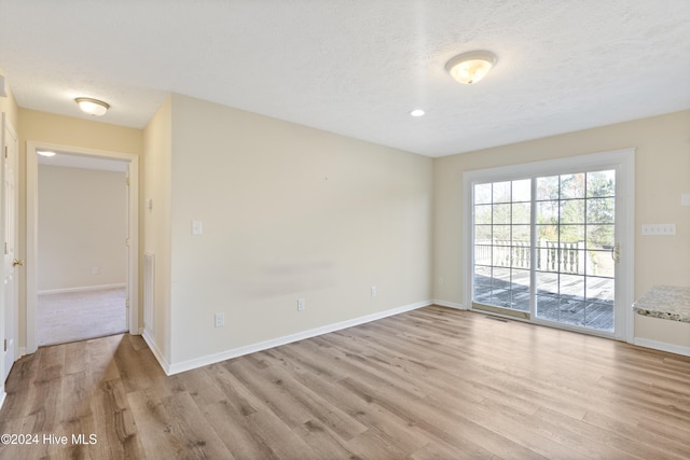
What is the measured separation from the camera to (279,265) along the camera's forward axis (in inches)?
138

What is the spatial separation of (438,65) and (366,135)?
1837 millimetres

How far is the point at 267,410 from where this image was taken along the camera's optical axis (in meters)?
2.25

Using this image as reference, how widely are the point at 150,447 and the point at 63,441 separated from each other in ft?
1.82

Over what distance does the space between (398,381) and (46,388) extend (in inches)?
110

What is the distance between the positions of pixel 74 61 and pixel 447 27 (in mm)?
2615

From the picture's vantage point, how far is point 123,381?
2662mm

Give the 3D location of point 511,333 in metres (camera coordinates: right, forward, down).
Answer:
(2.03, 3.91, 1.26)

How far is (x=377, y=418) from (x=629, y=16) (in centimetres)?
286

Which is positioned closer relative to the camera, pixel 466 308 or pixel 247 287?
pixel 247 287

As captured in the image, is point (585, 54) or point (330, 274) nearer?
point (585, 54)

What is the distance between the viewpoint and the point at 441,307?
5199mm

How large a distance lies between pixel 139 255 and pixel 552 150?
5330mm

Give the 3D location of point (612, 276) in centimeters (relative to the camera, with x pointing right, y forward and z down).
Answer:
(312, 374, 54)

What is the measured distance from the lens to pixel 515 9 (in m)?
1.75

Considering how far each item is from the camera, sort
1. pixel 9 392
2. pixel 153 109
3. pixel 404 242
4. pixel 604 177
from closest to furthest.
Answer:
1. pixel 9 392
2. pixel 153 109
3. pixel 604 177
4. pixel 404 242

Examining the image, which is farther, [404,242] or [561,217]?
[404,242]

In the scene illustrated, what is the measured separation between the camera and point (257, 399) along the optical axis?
7.91 feet

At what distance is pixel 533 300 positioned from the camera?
4375 millimetres

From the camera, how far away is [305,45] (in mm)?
2115

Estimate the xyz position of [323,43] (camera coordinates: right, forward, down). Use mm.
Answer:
(-137, 2092, -1217)

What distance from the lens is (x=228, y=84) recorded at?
8.79ft

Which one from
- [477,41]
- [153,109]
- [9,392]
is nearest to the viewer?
[477,41]
